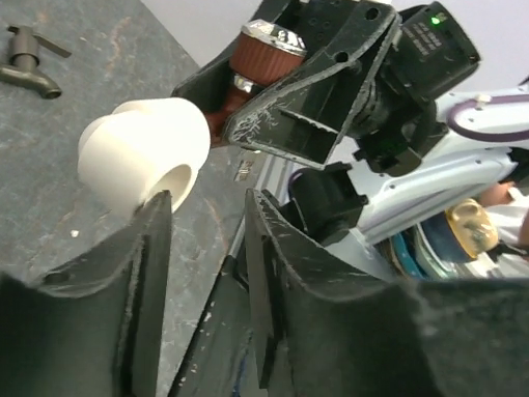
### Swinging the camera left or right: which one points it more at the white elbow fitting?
Left

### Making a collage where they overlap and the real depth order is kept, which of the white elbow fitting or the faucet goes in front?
The white elbow fitting

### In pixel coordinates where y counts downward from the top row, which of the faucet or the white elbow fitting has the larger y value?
The white elbow fitting

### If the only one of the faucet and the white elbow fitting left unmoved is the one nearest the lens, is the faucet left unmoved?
No

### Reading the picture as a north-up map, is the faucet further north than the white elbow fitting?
Yes

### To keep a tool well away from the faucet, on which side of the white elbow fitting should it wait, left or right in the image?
Right

